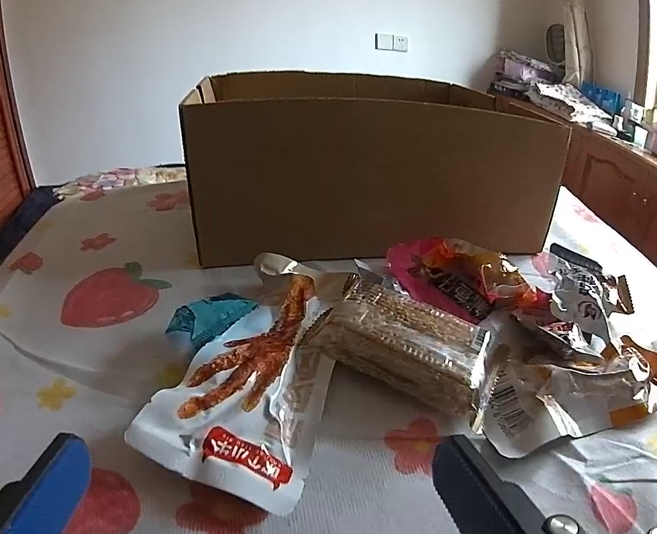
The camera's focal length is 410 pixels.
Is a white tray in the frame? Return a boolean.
False
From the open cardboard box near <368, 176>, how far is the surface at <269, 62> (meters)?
1.815 m.
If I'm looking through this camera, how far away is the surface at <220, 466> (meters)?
0.144 m.
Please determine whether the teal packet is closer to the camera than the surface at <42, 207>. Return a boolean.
True
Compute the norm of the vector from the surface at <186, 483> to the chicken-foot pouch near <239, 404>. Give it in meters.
0.042 m.
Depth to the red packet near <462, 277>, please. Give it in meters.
0.258 m.
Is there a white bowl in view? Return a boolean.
False
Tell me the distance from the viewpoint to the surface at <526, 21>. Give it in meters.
1.880 m.
